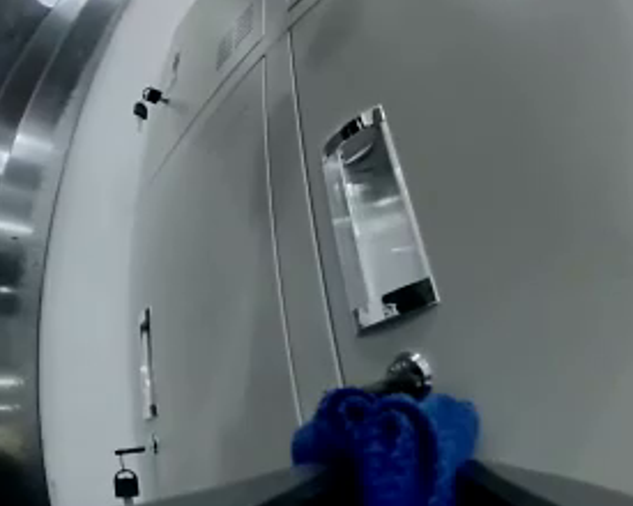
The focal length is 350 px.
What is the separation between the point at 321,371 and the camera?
0.16 meters

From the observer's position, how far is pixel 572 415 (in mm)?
79

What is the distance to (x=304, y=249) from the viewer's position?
0.613 ft

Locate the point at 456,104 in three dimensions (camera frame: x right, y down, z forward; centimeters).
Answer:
(5.7, -6.6, 13.7)

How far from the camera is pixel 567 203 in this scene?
0.10 meters

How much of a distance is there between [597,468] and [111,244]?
0.56 metres

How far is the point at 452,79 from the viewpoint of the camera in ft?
0.47

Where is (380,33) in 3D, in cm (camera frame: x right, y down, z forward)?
(3.2, -12.8, 18.6)

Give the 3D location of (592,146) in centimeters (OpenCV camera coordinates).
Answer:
(9.0, -3.9, 9.2)

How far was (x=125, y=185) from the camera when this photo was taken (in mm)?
537

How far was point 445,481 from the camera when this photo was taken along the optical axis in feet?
0.25

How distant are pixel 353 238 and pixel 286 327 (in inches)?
2.42

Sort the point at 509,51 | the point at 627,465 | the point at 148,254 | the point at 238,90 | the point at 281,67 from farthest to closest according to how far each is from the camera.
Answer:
the point at 148,254, the point at 238,90, the point at 281,67, the point at 509,51, the point at 627,465

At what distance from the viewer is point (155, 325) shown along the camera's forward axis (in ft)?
1.12

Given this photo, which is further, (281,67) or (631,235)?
(281,67)

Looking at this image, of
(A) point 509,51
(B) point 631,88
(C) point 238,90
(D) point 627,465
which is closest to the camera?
(D) point 627,465

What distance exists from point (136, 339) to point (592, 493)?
428mm

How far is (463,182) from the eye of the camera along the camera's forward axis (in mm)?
127

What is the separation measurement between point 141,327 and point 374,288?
1.032ft

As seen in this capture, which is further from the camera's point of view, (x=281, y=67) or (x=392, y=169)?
(x=281, y=67)

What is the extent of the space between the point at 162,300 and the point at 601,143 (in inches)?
13.97

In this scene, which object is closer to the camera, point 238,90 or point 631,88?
point 631,88

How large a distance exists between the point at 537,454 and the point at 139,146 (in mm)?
654
